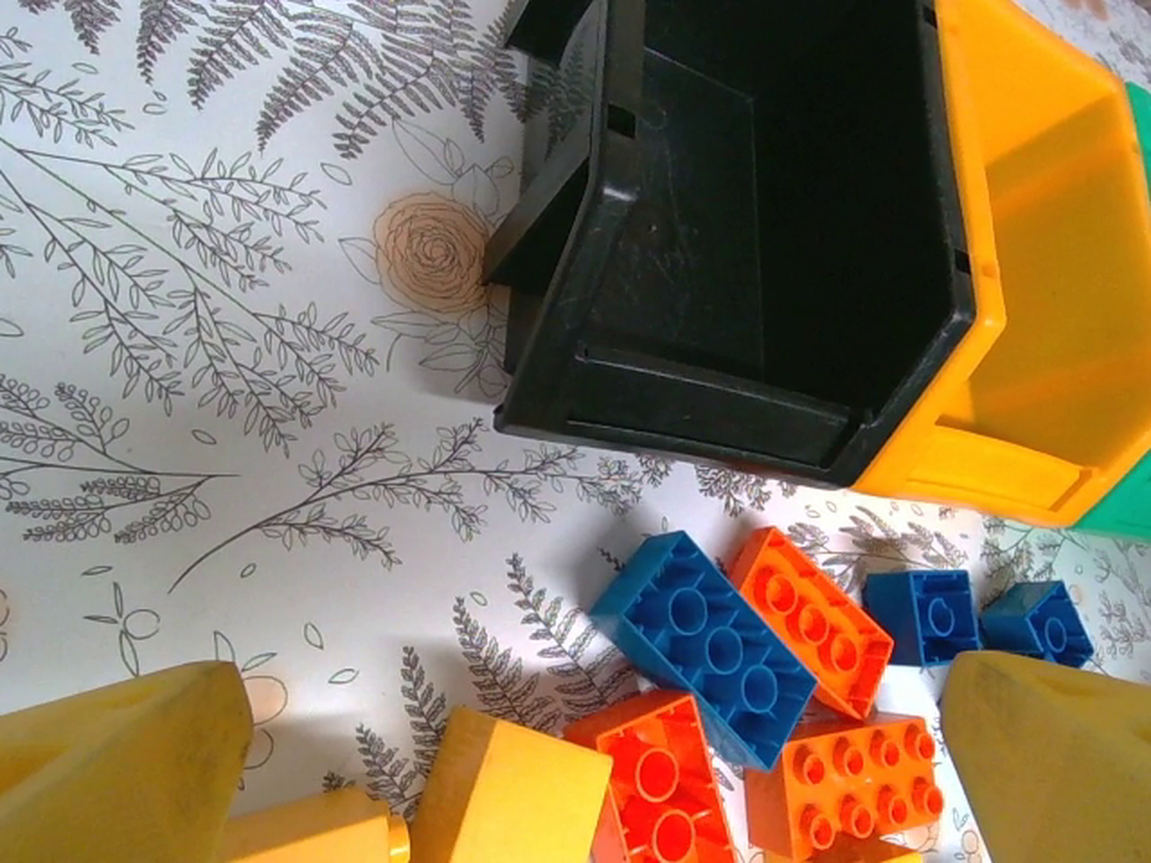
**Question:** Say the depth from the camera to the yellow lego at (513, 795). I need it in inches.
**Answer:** 6.0 in

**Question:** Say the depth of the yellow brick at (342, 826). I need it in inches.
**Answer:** 5.4 in

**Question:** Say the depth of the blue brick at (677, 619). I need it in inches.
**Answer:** 7.8 in

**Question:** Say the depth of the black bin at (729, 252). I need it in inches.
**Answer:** 10.3 in

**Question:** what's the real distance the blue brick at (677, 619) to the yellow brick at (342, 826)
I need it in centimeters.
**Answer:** 10.0 cm

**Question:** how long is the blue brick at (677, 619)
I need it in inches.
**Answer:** 2.7 in

